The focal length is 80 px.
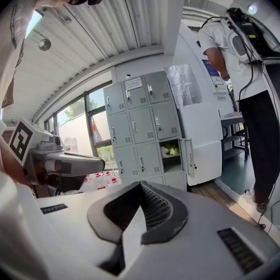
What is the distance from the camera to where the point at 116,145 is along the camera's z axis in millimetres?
1086

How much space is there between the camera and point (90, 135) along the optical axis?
1.960 m

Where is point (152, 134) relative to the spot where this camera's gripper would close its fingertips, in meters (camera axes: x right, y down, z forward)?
(0.156, -0.117, 0.896)

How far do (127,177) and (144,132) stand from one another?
0.666 meters

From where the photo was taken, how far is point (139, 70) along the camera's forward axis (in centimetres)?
141.6

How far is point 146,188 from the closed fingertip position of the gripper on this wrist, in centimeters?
2.3

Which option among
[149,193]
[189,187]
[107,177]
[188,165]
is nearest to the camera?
[149,193]

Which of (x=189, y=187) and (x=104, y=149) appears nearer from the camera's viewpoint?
(x=189, y=187)

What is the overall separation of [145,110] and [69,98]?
2561 millimetres

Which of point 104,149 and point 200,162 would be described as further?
point 104,149

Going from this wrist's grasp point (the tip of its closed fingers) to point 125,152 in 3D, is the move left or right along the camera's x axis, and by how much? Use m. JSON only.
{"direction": "left", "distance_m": 0.177}

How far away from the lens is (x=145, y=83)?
97.1cm

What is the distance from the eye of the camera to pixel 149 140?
1014 mm

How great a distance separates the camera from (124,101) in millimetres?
1035

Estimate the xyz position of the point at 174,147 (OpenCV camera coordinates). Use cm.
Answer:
(48.2, 11.2, 111.4)

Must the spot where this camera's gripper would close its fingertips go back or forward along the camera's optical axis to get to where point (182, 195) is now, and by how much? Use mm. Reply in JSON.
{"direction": "back", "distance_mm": 42}

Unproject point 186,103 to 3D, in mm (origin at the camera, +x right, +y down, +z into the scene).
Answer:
(611, -484, 962)

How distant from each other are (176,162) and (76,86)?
115.37 inches

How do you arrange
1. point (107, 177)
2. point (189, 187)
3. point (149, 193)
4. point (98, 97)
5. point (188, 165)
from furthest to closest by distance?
1. point (98, 97)
2. point (107, 177)
3. point (189, 187)
4. point (188, 165)
5. point (149, 193)

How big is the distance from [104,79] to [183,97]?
6.284ft

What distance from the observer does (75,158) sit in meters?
0.118

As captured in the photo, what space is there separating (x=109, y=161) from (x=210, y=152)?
2031 millimetres

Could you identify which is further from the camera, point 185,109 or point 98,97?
point 98,97

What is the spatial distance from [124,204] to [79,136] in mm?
2621

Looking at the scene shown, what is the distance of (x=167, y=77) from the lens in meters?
0.968

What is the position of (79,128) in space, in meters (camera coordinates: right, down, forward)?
(-1.697, -0.319, 2.047)

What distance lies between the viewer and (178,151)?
1058 millimetres
